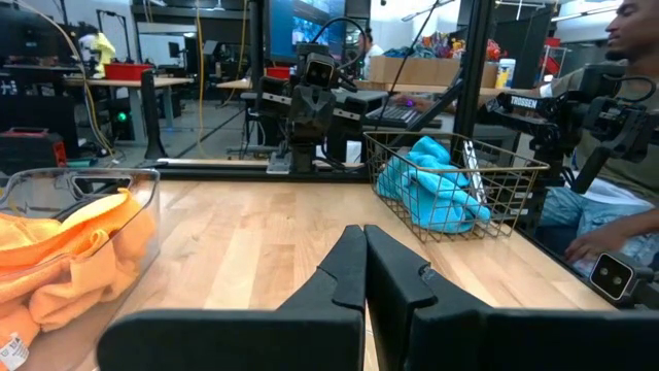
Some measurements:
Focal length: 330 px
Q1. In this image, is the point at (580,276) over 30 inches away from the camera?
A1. nope

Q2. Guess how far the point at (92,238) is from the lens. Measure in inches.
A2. 11.9 inches

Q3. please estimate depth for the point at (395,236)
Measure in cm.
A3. 53.0 centimeters

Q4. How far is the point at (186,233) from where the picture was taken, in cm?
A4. 51.7 centimeters

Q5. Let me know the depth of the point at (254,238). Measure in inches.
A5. 20.1 inches

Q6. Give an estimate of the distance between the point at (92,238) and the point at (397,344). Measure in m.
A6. 0.331 meters

